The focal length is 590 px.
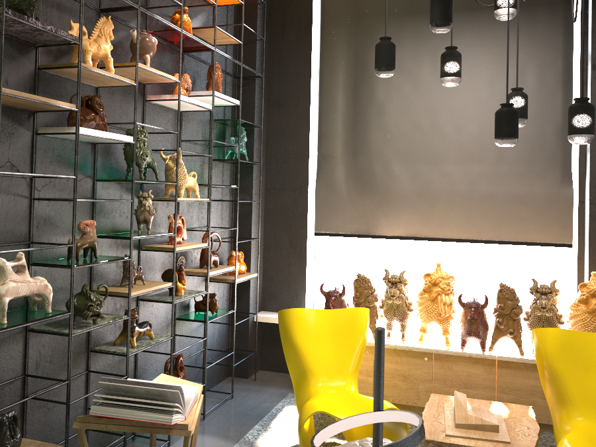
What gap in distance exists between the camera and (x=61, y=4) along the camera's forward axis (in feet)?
10.2

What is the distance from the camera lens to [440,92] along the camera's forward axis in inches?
199

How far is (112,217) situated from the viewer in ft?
11.9

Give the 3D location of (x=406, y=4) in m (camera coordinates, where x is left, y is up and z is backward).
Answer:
(-0.97, 1.95, -5.11)

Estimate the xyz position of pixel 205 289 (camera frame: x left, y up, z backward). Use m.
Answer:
(0.77, -0.55, -4.91)

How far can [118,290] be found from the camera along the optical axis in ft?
11.5

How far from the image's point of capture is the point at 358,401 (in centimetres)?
376

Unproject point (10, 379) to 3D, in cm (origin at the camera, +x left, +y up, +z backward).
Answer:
(141, -77, -293)

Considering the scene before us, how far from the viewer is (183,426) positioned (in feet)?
9.17

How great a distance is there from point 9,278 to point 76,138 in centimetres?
74

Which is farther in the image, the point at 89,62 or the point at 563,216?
the point at 563,216

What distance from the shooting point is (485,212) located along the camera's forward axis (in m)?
4.98

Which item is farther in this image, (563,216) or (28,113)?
(563,216)

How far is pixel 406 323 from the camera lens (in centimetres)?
467

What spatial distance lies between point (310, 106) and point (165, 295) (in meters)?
2.31

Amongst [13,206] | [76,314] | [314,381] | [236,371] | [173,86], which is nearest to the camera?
[13,206]

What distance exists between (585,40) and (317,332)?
3.19m

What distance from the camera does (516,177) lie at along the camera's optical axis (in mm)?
4898

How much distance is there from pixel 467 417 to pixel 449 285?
43.5 inches

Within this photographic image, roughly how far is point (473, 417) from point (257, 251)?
2544 mm

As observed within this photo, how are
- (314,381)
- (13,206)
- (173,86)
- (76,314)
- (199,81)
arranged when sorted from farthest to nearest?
(199,81), (173,86), (314,381), (76,314), (13,206)

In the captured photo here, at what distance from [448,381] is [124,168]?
2.85 m
